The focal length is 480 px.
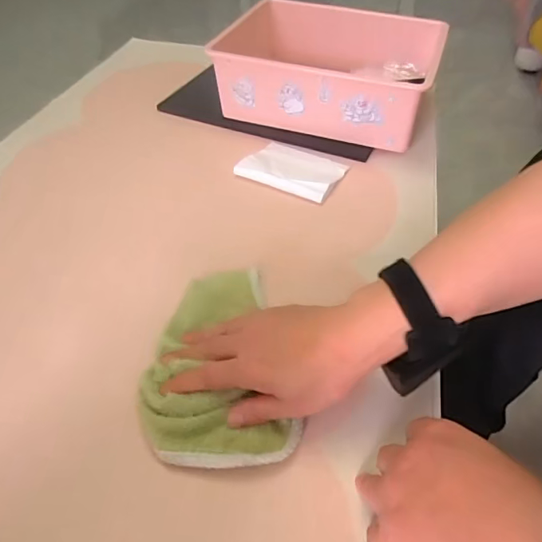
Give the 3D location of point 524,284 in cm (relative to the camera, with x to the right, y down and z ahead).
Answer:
(16.4, 0.8, 29.9)

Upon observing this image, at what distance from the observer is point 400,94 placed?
548 millimetres

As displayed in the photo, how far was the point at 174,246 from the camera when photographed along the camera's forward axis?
1.768 feet

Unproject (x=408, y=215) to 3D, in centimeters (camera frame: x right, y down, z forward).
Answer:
(16.0, -6.5, 53.9)

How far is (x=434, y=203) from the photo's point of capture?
545mm

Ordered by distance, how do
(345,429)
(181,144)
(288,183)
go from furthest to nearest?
(181,144) → (288,183) → (345,429)

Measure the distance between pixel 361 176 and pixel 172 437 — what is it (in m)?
0.381

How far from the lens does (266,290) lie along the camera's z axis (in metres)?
0.483

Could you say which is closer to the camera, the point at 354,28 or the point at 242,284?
the point at 242,284

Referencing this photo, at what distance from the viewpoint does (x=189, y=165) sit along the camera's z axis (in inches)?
25.18

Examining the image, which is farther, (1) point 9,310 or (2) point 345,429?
(1) point 9,310

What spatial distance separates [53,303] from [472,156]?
1131mm

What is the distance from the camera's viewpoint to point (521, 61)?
1513 millimetres

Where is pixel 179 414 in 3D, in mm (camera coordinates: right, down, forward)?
(-67, 105, 385)

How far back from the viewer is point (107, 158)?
0.642 metres

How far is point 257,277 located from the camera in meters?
0.494

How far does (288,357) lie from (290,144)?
382mm

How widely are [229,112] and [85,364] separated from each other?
0.405m

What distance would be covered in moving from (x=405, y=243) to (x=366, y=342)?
0.696 ft

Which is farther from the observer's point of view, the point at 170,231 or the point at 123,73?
the point at 123,73

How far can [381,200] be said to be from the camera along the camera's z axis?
1.842 ft

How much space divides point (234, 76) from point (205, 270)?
0.290 m

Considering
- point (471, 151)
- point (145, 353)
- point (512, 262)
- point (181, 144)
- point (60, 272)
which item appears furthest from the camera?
point (471, 151)
